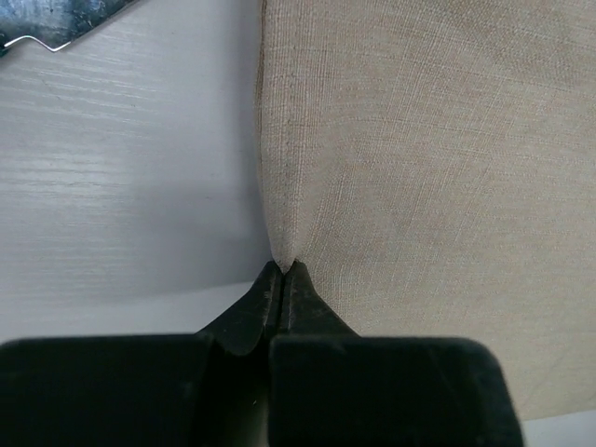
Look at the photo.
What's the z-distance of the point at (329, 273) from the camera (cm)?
15.9
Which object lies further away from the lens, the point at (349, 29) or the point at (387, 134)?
point at (387, 134)
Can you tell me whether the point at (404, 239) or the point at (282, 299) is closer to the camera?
point at (282, 299)
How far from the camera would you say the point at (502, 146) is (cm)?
14.7
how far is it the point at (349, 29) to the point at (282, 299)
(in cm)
8.5
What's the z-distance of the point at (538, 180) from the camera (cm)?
15.9
